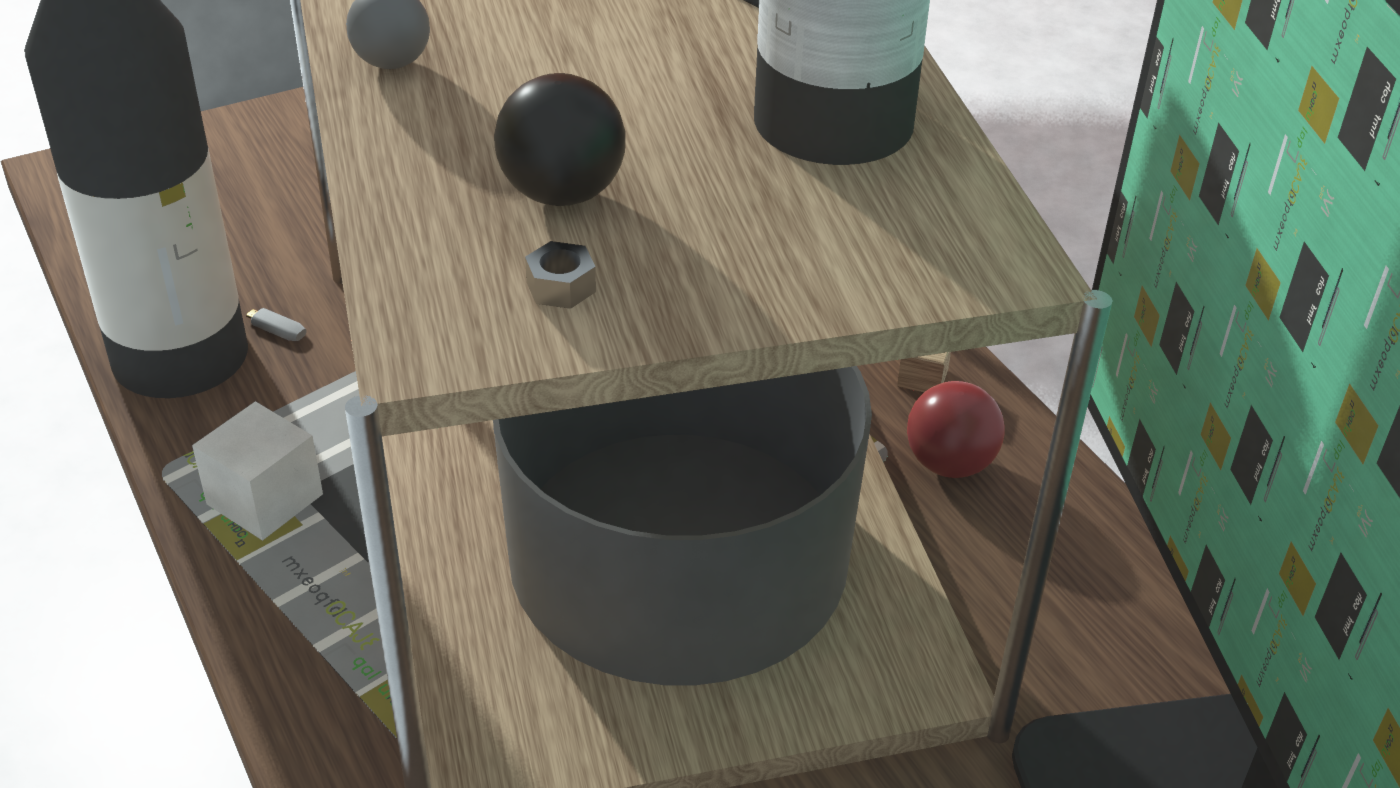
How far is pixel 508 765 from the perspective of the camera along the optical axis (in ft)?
2.79

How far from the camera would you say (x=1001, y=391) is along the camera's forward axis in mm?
1101

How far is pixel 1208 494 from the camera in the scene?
0.80m

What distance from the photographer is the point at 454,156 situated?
0.77 metres

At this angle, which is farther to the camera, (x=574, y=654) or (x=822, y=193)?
(x=574, y=654)

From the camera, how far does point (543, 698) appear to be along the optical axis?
0.88 m

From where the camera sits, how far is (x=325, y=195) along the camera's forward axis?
3.679ft

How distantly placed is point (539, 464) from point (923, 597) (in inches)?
9.21

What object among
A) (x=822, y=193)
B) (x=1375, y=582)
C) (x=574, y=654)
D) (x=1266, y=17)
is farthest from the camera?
(x=574, y=654)

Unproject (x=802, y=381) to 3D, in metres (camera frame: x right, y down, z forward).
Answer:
(0.059, -0.007, 0.966)

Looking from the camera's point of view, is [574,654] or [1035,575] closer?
[1035,575]

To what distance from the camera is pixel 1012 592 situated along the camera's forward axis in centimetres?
97.0

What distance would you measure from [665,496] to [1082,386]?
332mm

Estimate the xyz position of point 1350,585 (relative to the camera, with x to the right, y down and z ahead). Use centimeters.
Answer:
(26.2, 7.7, 67.7)

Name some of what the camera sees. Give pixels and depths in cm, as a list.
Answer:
- cube [258,470]: 96.0 cm
- plug [277,324]: 112.2 cm

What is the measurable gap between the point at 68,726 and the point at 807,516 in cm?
111.1

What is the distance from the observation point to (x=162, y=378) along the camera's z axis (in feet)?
3.50

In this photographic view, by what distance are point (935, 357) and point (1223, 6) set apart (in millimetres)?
380
